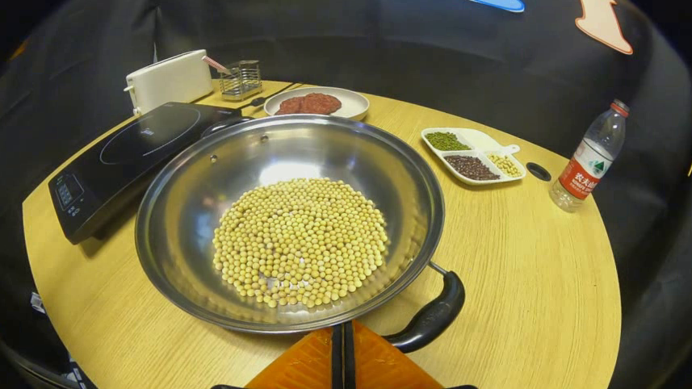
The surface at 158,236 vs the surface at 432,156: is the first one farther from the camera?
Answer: no
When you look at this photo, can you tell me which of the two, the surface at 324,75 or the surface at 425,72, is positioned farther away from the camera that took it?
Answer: the surface at 324,75
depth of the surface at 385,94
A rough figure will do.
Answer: 648mm
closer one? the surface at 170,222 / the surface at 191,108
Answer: the surface at 170,222
